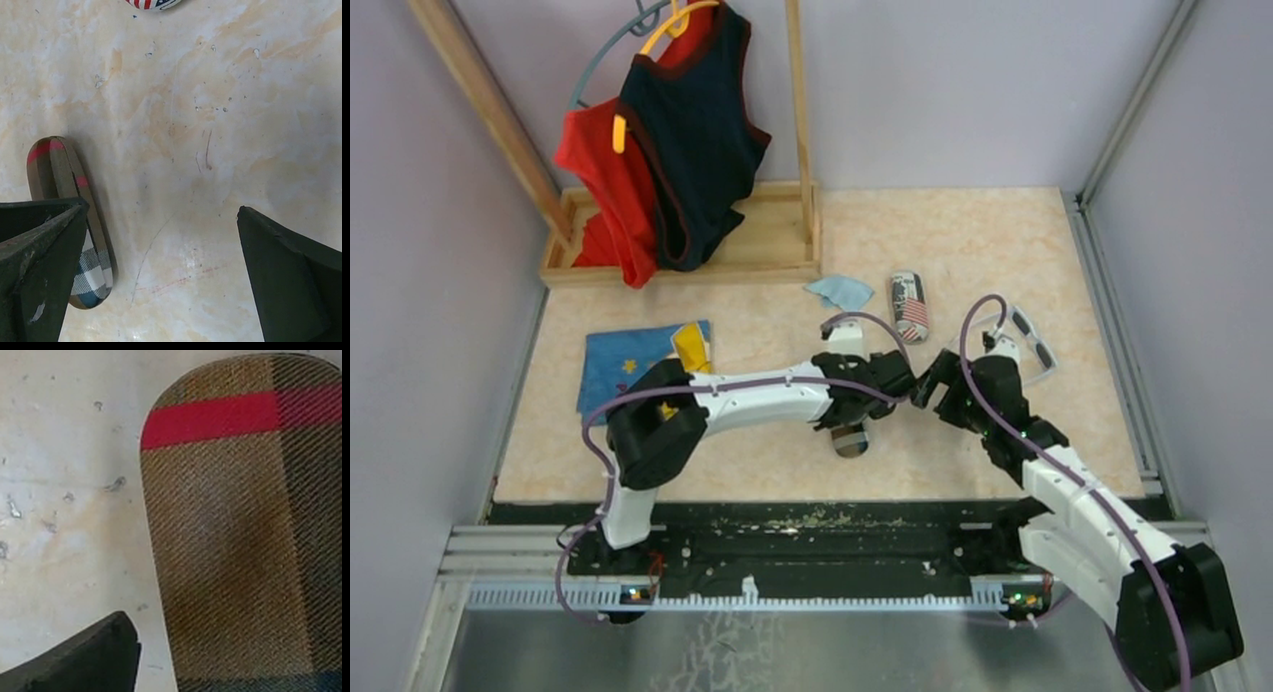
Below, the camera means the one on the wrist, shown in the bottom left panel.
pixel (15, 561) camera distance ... 19.2 centimeters
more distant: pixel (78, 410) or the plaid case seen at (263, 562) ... pixel (78, 410)
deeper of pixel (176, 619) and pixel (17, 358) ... pixel (17, 358)
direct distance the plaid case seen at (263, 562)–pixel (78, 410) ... 7.4 centimeters
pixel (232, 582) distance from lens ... 14.3 centimeters
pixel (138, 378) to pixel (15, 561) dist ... 6.6 centimeters
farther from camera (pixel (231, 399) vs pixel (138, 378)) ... pixel (138, 378)
